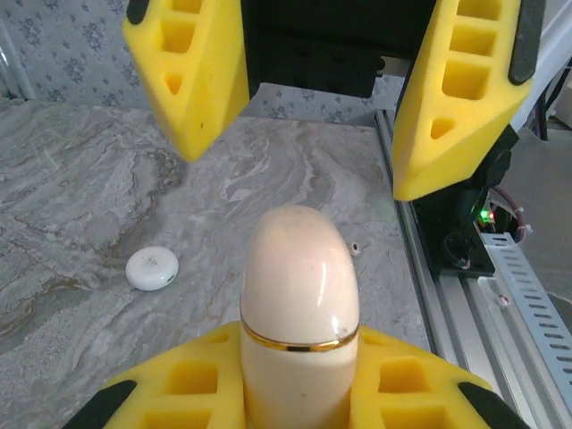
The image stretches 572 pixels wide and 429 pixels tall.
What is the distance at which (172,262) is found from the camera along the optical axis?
1.142 feet

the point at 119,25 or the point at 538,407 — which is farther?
the point at 119,25

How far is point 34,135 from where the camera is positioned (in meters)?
0.55

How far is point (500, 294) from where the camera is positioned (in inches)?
14.32

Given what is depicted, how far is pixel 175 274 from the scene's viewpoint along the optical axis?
35.2 cm

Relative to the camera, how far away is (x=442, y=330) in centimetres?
32.9

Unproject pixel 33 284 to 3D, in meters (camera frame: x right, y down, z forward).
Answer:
(-0.251, 0.068, 0.339)

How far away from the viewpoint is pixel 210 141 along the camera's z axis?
0.360 ft

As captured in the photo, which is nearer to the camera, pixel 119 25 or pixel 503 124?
pixel 503 124

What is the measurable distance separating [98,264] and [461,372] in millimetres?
378

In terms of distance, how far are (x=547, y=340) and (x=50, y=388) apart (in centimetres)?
43.2

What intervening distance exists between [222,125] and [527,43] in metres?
0.09

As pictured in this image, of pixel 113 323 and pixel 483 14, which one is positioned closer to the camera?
pixel 483 14

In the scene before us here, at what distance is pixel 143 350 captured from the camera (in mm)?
296

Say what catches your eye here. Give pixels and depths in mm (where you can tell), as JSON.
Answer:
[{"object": "white round plastic disc", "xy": [151, 268], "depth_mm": 337}, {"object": "earbud", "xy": [355, 248]}, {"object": "charging case", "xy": [299, 304], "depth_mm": 56}, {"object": "grey marbled tabletop", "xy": [80, 179], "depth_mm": 470}, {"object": "polished gold band", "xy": [299, 347]}]

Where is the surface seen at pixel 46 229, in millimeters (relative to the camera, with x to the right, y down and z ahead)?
(-279, 16, 396)

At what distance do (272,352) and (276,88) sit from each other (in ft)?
2.24

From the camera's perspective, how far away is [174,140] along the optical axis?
9.4cm
